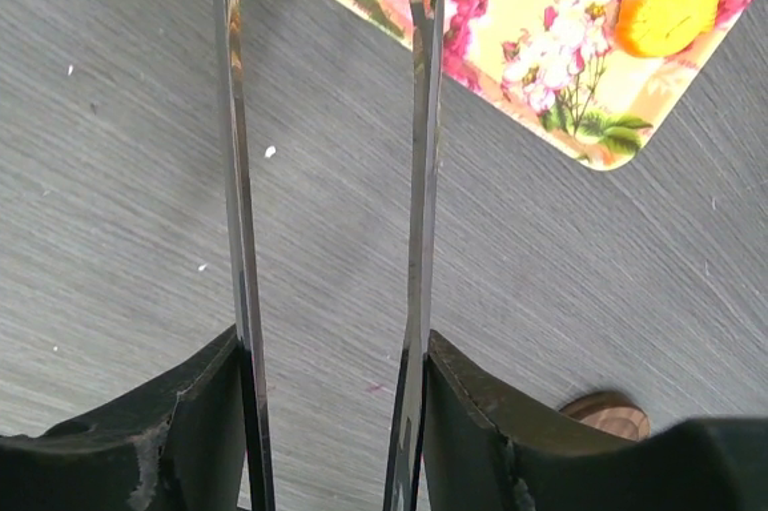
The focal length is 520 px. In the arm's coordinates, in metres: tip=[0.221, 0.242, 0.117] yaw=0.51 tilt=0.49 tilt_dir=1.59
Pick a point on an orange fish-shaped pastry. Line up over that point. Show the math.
Orange fish-shaped pastry: pixel (671, 8)
Going straight down, the gripper lands at: (282, 219)
Gap right in the image ≈ 0.167 m
Gap up in the image ≈ 0.090 m
Image right, in the arm's axes = (cos(yaw), sin(yaw)) = (cos(0.51), sin(0.51)) = (0.873, 0.488)
Image up, in the arm's axes = (-sin(yaw), cos(yaw)) = (-0.488, 0.873)
Move = gap right * image right + gap up * image up = 0.167 * (0.873, 0.488) + 0.090 * (-0.488, 0.873) = (0.102, 0.160) m
New position = tip + move = (0.221, 0.242) + (0.102, 0.160) = (0.323, 0.402) m
Distance to move = sqrt(0.102^2 + 0.160^2) = 0.190 m
Lined up already (within 0.02 m)? 0.190 >= 0.02, so no
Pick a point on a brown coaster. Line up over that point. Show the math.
Brown coaster: pixel (606, 411)
Going straight down, the gripper lands at: (282, 219)
Gap right in the image ≈ 0.211 m
Gap up in the image ≈ -0.150 m
Image right, in the arm's axes = (cos(yaw), sin(yaw)) = (cos(0.51), sin(0.51)) = (0.873, 0.488)
Image up, in the arm's axes = (-sin(yaw), cos(yaw)) = (-0.488, 0.873)
Move = gap right * image right + gap up * image up = 0.211 * (0.873, 0.488) + (-0.150) * (-0.488, 0.873) = (0.257, -0.028) m
New position = tip + move = (0.221, 0.242) + (0.257, -0.028) = (0.478, 0.214) m
Distance to move = sqrt(0.257^2 + (-0.028)^2) = 0.259 m
Lined up already (within 0.02 m)? 0.259 >= 0.02, so no
